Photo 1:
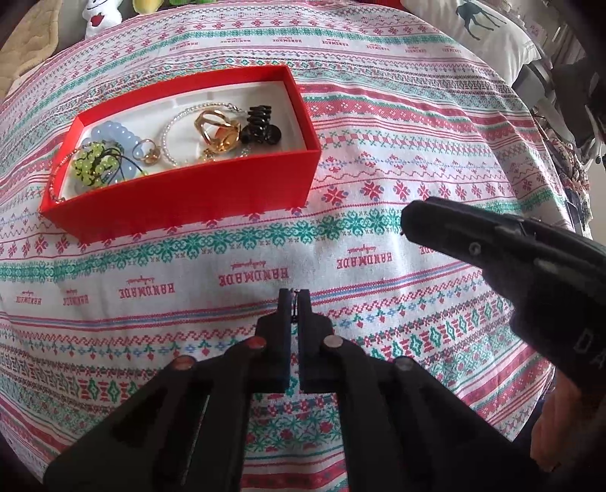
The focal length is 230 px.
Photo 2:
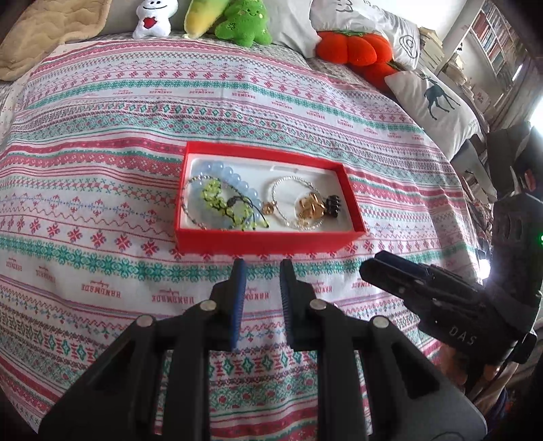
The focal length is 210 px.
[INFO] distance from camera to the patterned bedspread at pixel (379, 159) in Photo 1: 0.175 m.
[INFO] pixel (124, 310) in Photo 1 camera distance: 0.115 m.
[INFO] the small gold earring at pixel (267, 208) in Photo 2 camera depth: 0.195 m.
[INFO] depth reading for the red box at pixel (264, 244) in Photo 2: 0.181 m.
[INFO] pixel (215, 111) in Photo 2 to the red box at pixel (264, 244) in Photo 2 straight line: 0.199 m.
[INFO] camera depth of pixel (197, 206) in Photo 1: 0.128 m.
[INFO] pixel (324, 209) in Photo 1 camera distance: 0.155 m.
